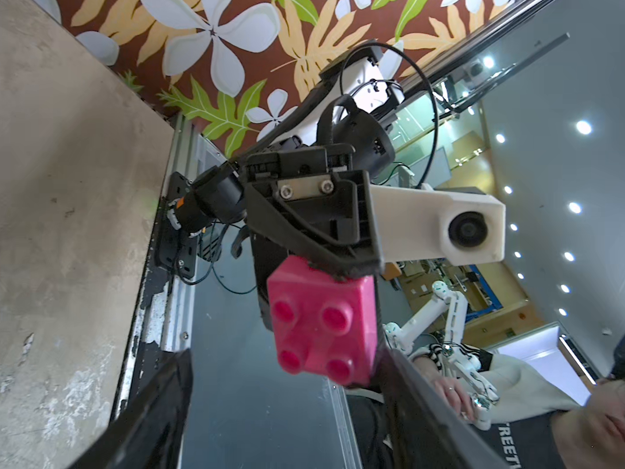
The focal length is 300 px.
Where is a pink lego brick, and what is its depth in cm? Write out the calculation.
Location: (321, 309)
Edge pixels: (309, 371), (330, 276)
Apparent size = √((330 − 309)² + (371 − 276)²) = 97 px
True size ≈ 3.2 cm
Distance = focal length × true size / apparent size = 300 × 3.2 / 97 = 9.9 cm
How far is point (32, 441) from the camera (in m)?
0.247
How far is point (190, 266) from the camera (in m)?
0.491
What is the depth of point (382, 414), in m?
0.957
